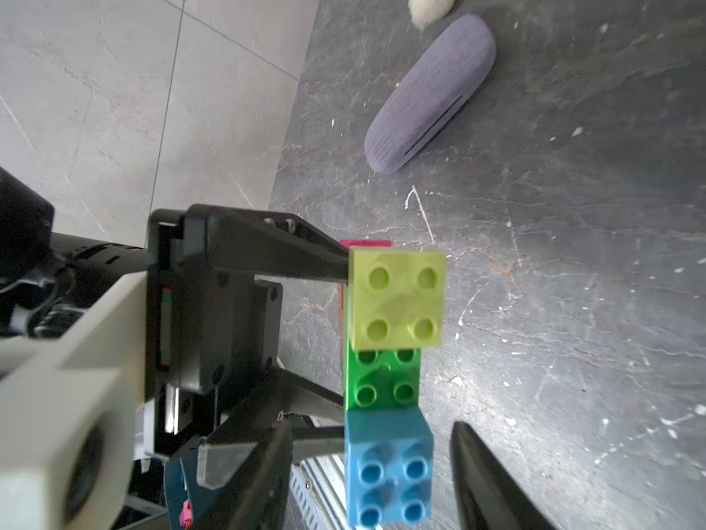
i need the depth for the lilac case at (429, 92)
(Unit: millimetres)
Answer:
279 mm
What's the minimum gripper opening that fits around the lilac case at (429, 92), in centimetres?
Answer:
6.3 cm
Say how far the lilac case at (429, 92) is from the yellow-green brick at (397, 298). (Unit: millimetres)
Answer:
248 mm
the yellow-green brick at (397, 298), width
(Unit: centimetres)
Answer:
3.1 cm
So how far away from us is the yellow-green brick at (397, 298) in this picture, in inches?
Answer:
3.8 in
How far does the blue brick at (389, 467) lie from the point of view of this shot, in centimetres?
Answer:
10.5 cm
